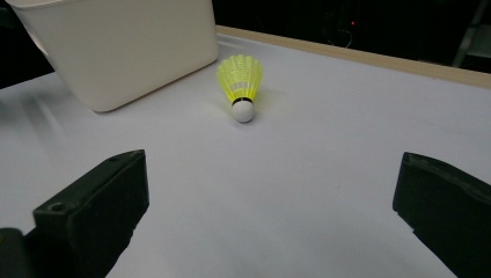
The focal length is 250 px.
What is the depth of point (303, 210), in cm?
20.2
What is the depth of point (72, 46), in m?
0.298
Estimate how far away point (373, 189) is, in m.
0.208
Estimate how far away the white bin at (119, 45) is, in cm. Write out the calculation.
Physical size ≈ 24.6 cm
Edge pixels: (46, 55), (217, 55)
Apparent size = 217 - 46 = 171 px
Distance = focal length * physical size / apparent size = 250 * 24.6 / 171 = 36.0 cm
